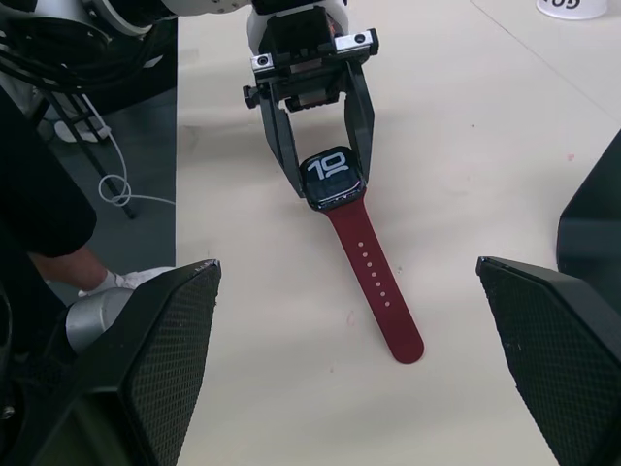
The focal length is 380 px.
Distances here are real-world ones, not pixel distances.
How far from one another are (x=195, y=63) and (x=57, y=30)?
0.677ft

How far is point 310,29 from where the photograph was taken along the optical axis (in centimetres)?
21.2

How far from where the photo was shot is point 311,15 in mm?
211

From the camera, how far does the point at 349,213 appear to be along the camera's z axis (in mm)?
209

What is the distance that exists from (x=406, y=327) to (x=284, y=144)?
0.410 ft

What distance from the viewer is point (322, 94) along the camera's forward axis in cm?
25.0

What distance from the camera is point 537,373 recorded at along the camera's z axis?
7.7cm

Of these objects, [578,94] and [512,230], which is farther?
[578,94]

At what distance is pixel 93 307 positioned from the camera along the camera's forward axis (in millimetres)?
397

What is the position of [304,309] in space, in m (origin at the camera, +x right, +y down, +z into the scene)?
(-0.004, 0.050, 0.244)

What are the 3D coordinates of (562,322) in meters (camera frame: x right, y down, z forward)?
(0.045, 0.017, 0.068)

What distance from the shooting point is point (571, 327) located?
6.5 centimetres

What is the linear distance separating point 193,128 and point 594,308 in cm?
36.5

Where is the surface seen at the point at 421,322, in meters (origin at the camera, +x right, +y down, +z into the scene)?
(0.068, 0.056, 0.231)

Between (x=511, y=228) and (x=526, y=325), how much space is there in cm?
21.4

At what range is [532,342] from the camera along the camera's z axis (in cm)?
7.8

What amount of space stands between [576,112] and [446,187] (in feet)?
0.537

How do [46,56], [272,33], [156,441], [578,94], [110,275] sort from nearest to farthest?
[156,441], [272,33], [46,56], [578,94], [110,275]

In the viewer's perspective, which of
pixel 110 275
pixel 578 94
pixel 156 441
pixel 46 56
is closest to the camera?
pixel 156 441

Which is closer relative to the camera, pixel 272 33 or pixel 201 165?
pixel 272 33

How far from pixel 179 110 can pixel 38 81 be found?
4.93 inches

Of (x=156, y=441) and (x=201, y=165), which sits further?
(x=201, y=165)

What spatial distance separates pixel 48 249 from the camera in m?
0.817
